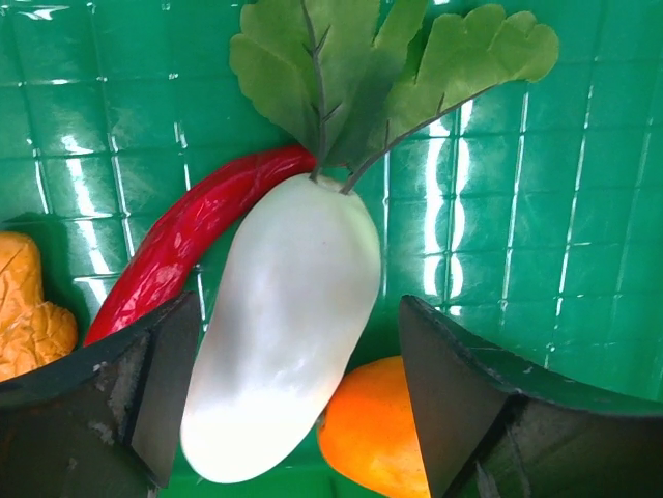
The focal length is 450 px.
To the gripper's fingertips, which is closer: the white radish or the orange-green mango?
The white radish.
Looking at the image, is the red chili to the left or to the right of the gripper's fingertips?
Left.
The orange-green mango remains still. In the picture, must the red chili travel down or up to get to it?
Down.
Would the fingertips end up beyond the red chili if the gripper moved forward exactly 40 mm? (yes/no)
Yes.
